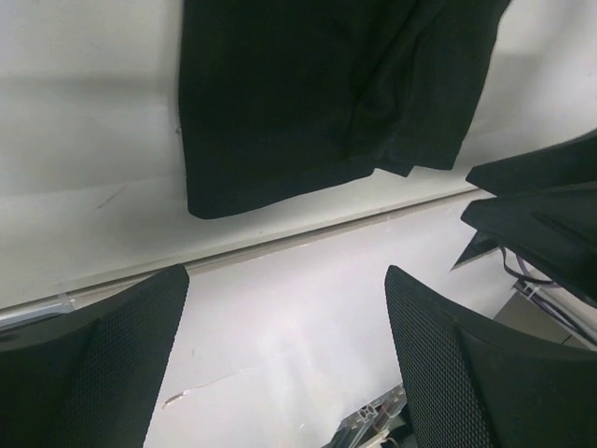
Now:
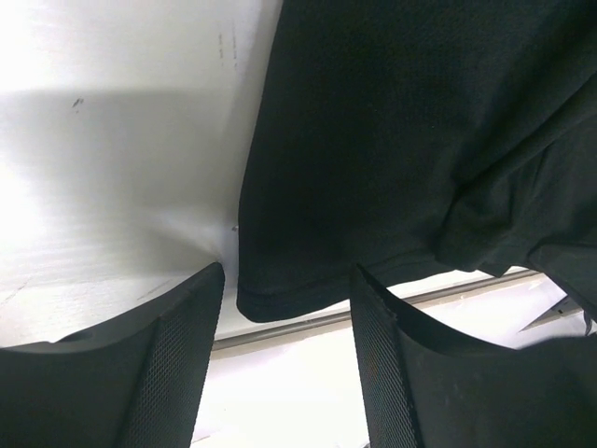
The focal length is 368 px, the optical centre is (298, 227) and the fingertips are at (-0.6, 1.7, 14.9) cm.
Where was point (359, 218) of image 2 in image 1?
[280, 120]
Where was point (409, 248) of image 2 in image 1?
[326, 154]
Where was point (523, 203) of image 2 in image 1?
[405, 101]
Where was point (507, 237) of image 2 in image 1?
[401, 136]
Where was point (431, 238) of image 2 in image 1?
[342, 144]
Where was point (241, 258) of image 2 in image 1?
[187, 164]
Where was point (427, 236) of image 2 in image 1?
[339, 142]
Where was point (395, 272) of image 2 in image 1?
[317, 176]
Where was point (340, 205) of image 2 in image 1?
[262, 105]
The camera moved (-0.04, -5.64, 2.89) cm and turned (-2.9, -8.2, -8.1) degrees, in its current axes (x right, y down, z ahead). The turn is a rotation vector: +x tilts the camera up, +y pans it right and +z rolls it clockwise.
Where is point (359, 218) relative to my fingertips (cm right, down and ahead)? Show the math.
Same point in image 1: (280, 120)
Lens distortion: small
Without the rotation = (280, 120) rotated by (2.9, 8.2, 8.1) degrees = (350, 101)
Disparity in y = 101 − 218 = -117 px
Pixels from centre = 101 − 227 = -126 px
Depth = (focal length × move down − pixels from centre × move ahead) / disparity = (368 × (-5.64) − (-126) × 2.89) / (-117) = (-2075.52 − (-364.14)) / (-117) = -1711.38 / (-117) = 14.6 cm
Right of the camera = (x − centre x) × depth / focal length = (359 − 298) × 14.6 / 368 = 2.4 cm
Down from the camera = (y − centre y) × depth / focal length = (218 − 227) × 14.6 / 368 = -0.4 cm
From the fingertips = (right, down, depth) − fingertips = (2.4, -0.4, 14.6) − (-0.6, 1.7, 14.9) = (3.0, -2.1, -0.3) cm
Would the fingertips close on that exact spot? maybe
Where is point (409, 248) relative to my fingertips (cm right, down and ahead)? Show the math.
Same point in image 1: (326, 154)
Lens distortion: small
Without the rotation = (326, 154) rotated by (2.9, 8.2, 8.1) degrees = (392, 141)
Disparity in y = 141 − 248 = -107 px
Pixels from centre = 141 − 227 = -86 px
Depth = (focal length × move down − pixels from centre × move ahead) / disparity = (368 × (-5.64) − (-86) × 2.89) / (-107) = (-2075.52 − (-248.54)) / (-107) = -1826.98 / (-107) = 17.1 cm
Right of the camera = (x − centre x) × depth / focal length = (409 − 298) × 17.1 / 368 = 5.2 cm
Down from the camera = (y − centre y) × depth / focal length = (248 − 227) × 17.1 / 368 = 1.0 cm
From the fingertips = (right, down, depth) − fingertips = (5.2, 1.0, 17.1) − (-0.6, 1.7, 14.9) = (5.8, -0.7, 2.2) cm
Would the fingertips close on that exact spot? no
